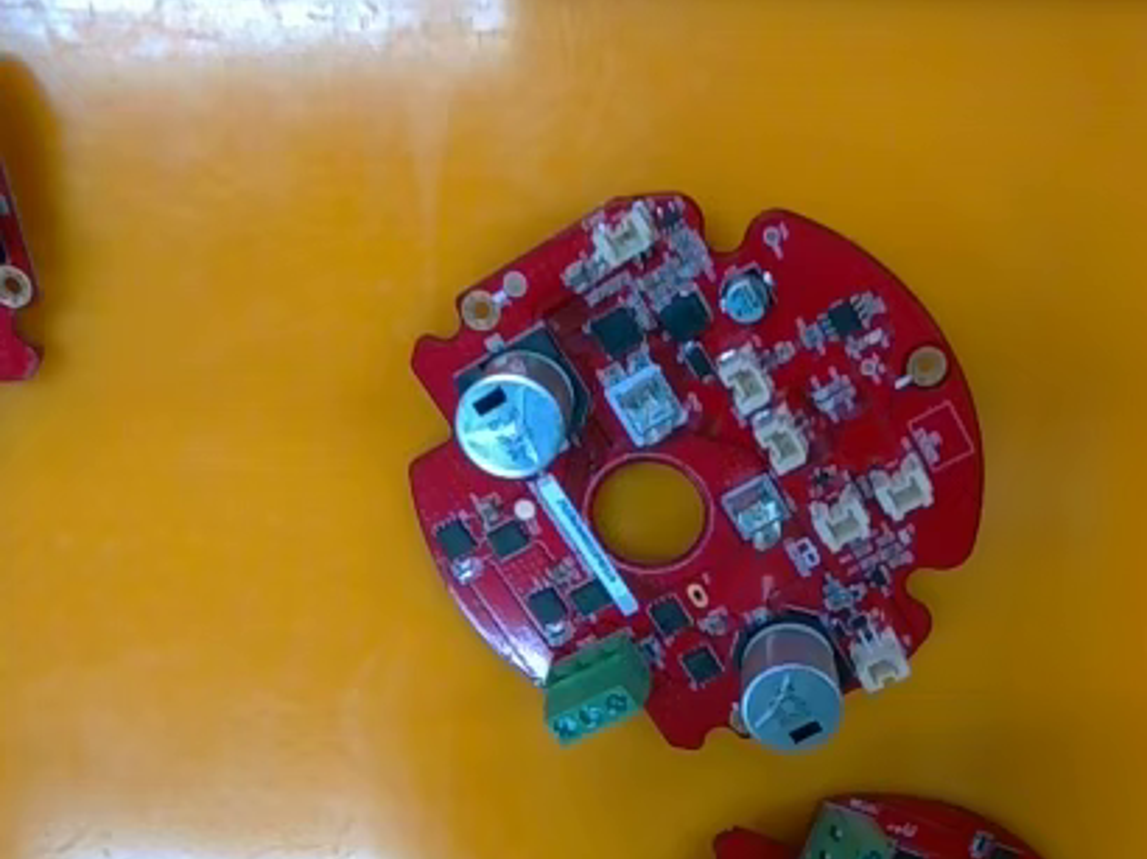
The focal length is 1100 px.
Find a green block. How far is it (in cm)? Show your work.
Pixel: (608, 681)
Edges: (547, 711), (647, 661)
Size in the image = sqrt((647 - 547)^2 + (711 - 661)^2) = 112 px
True size ≈ 1.9 cm
Distance from the camera = focal length * true size / size in the image = 1100 * 1.9 / 112 = 18.7 cm
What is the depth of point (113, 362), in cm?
17.5
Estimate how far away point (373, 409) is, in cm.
18.0
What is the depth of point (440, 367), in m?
0.174
